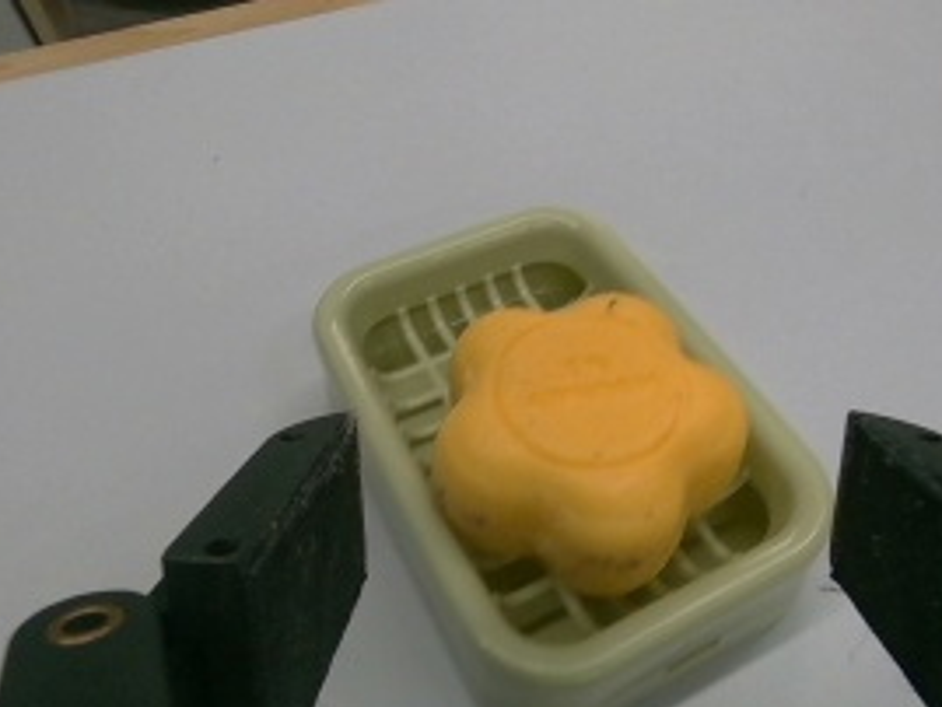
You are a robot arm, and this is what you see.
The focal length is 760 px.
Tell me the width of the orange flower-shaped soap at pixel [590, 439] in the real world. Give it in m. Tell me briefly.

Looks like 0.060 m.

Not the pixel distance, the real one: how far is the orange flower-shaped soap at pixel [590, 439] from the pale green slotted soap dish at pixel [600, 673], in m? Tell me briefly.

Best guess: 0.043 m.

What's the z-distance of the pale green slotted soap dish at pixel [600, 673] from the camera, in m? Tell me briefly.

Estimated at 0.139 m.

